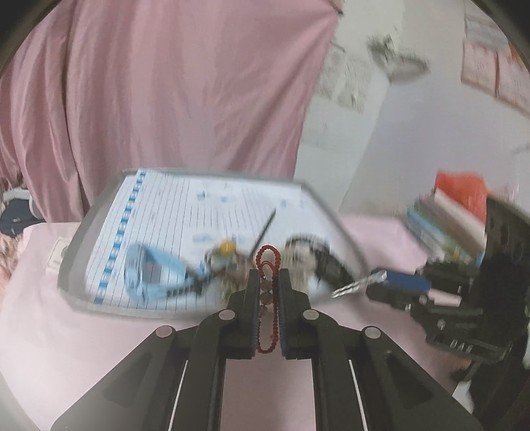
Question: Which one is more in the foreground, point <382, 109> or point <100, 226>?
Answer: point <100, 226>

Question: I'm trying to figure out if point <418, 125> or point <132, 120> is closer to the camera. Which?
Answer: point <132, 120>

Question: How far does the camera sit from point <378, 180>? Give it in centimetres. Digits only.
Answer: 97.0

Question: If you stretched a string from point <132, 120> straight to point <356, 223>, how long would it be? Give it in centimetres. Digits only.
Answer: 76.6

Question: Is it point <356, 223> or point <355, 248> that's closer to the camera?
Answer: point <355, 248>

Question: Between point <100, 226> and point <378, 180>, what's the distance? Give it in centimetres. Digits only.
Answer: 115.2

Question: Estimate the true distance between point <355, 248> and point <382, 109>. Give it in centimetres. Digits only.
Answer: 103.0

